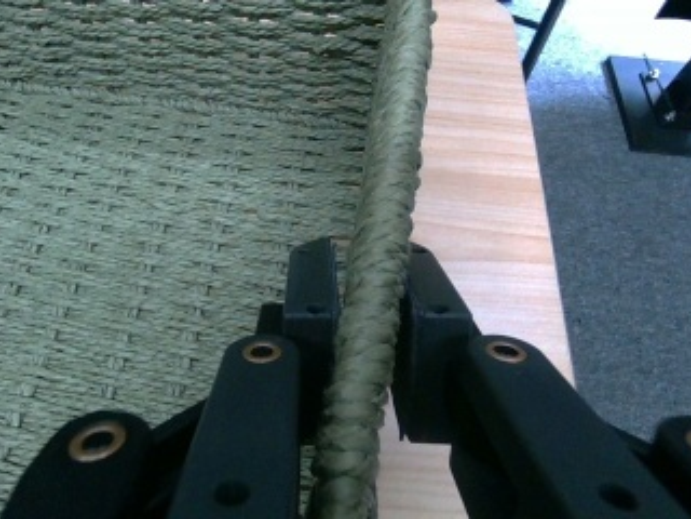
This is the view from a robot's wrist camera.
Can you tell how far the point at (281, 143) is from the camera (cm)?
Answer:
21.6cm
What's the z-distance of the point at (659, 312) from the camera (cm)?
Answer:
90.1cm
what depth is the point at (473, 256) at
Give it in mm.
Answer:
210mm
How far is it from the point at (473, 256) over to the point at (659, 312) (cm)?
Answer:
87.0cm
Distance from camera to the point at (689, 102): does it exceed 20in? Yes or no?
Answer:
yes
